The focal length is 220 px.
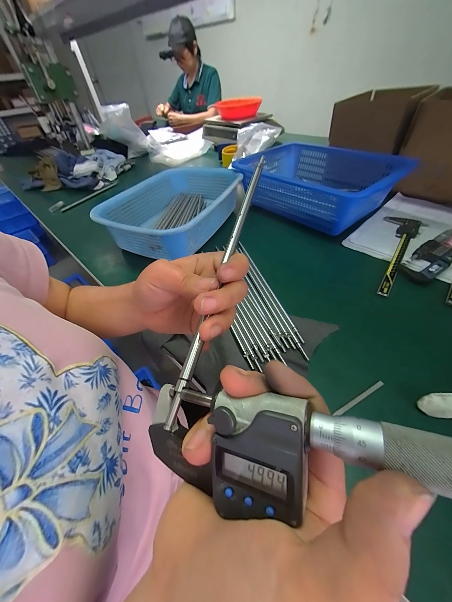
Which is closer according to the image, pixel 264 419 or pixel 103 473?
pixel 264 419

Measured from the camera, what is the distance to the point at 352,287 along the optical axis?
466mm

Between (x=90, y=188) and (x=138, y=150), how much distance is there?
0.351m

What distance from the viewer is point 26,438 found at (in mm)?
132

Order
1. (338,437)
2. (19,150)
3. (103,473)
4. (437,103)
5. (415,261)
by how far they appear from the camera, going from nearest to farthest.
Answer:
(338,437) → (103,473) → (415,261) → (437,103) → (19,150)

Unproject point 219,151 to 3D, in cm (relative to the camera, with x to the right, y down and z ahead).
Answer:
(-2.9, -62.5, 91.1)

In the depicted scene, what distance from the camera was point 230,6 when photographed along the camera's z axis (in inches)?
39.09

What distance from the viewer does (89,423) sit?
16.9 cm

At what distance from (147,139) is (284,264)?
909 millimetres

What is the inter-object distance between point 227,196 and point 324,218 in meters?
0.219

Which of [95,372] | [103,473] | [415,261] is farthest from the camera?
[415,261]

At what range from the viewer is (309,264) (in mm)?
520

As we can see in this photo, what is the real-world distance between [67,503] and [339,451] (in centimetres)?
16.0

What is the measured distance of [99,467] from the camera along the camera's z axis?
16.1cm

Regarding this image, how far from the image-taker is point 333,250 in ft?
1.559

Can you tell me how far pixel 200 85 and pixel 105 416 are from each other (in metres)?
1.620

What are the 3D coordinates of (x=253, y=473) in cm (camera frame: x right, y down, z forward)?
(1.2, 7.7, 9.7)

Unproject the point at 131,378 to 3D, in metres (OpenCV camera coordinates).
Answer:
(-0.109, 0.090, 0.252)

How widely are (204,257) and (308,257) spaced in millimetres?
397

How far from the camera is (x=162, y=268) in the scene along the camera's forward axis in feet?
0.563

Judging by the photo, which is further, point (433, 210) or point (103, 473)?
point (433, 210)

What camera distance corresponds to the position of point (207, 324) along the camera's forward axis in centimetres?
13.8

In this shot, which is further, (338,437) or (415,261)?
(415,261)
